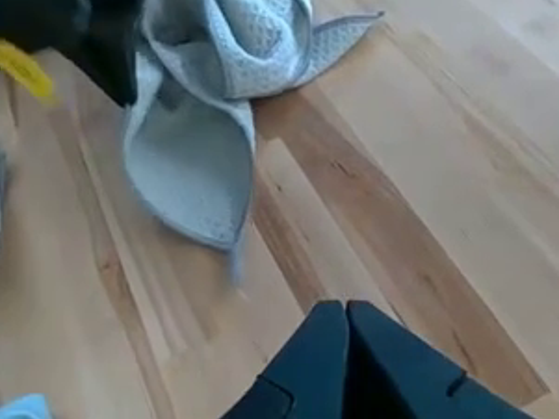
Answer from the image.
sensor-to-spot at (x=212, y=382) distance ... 33.4 centimeters.
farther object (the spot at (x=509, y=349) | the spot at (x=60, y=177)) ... The spot at (x=60, y=177).
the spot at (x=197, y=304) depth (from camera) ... 36.4 centimeters.
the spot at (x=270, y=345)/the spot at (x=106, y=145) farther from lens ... The spot at (x=106, y=145).
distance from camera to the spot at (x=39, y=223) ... 43.0 centimeters.
